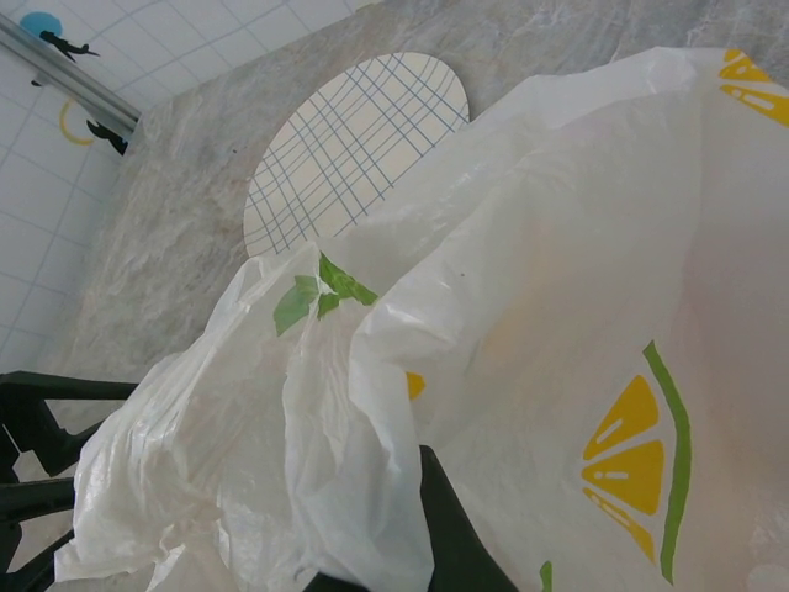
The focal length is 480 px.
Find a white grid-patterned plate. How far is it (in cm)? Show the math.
Location: (333, 163)
Endpoints: (247, 242), (439, 61)
Size in the image = sqrt((439 - 247)**2 + (242 - 61)**2) = 264 px
True size ~ 25.3 cm
Depth = focal length * true size / size in the image = 480 * 25.3 / 264 = 46.0 cm
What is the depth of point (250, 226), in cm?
49.6
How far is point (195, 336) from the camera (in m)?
0.488
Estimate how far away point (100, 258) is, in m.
0.680
